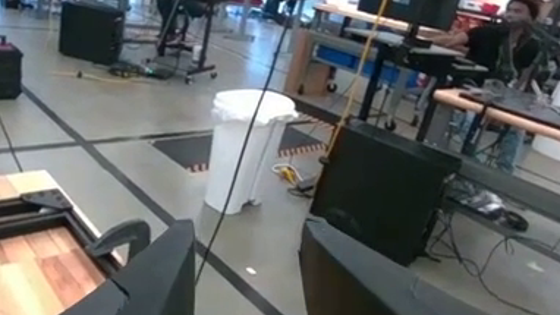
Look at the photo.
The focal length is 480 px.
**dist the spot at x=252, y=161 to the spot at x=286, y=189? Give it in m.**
approx. 0.560 m

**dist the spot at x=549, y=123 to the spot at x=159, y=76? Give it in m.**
approx. 3.400 m

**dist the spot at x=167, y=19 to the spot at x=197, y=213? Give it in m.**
approx. 2.827 m

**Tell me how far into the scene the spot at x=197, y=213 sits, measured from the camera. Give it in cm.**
approx. 247.3 cm

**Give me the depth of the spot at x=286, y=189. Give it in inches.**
approx. 118.4 in

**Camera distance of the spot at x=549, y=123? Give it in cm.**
approx. 234.6 cm

